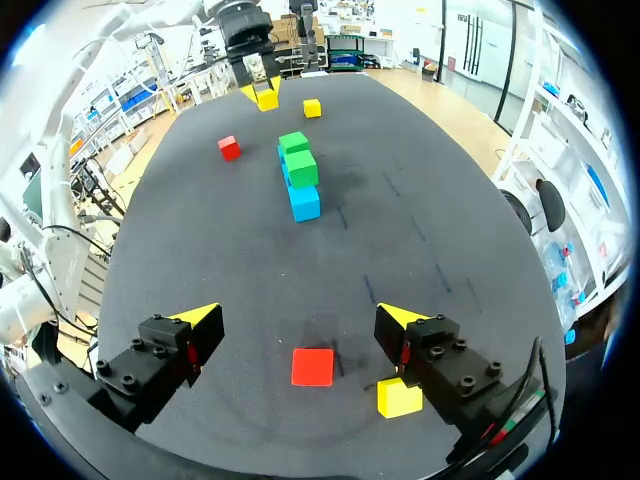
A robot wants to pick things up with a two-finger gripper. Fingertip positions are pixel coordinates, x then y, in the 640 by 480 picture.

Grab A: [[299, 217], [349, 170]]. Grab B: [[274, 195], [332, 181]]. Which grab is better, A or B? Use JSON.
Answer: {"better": "B", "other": "slips"}

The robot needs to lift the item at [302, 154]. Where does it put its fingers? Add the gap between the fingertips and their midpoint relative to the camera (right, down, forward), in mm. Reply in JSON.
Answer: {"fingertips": [[278, 192], [327, 181]], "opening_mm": 56, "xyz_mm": [-4, -52, 235]}

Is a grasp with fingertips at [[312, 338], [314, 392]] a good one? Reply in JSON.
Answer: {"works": true}

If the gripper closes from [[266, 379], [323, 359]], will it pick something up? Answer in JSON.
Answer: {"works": false, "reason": "finger_hits_object"}

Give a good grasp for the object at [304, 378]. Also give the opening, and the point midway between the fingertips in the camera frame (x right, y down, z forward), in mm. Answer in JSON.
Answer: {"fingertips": [[284, 365], [344, 365]], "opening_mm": 50, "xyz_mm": [6, 112, 152]}

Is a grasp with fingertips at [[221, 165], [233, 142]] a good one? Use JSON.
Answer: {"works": true}

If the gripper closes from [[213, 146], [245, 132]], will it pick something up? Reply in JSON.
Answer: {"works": false, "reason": "misses"}

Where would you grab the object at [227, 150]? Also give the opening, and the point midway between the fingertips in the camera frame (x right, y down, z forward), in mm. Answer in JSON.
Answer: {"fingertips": [[217, 157], [244, 146]], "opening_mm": 51, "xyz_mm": [-133, -143, 334]}

